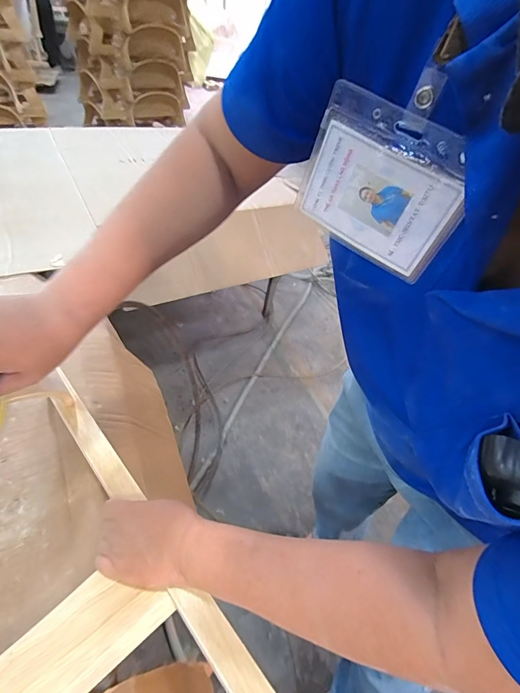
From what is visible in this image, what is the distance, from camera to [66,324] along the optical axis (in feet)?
1.05

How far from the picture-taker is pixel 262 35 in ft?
0.87

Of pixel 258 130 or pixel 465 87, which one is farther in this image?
pixel 258 130

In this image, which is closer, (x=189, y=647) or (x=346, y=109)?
(x=346, y=109)

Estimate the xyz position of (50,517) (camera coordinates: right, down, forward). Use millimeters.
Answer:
(-261, 212, 456)

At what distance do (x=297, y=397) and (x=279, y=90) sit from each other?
1.31 metres

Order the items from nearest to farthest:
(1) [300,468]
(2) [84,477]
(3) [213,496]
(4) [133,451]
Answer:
(2) [84,477], (4) [133,451], (3) [213,496], (1) [300,468]

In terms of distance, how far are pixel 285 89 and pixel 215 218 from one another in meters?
0.15

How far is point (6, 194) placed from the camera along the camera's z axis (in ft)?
3.83

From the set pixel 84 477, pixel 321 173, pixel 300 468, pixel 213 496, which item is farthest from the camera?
pixel 300 468

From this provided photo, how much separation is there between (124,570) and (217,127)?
0.44 m

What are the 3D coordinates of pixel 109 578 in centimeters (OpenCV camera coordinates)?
(-15.2, 23.5, 37.2)

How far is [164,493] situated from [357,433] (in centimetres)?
33.0

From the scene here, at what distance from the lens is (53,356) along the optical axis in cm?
32.0

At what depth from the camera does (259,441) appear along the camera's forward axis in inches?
52.57

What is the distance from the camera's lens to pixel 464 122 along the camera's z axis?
17.1 cm

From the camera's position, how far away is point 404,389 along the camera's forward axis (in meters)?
0.28

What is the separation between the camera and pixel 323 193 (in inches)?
9.76

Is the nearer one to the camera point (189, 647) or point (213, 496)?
point (189, 647)

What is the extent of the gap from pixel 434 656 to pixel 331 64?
38.0cm

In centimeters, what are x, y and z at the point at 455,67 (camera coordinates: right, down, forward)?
(8.3, -11.9, 15.6)

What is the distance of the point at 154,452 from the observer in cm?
62.9

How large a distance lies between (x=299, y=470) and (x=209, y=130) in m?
1.14
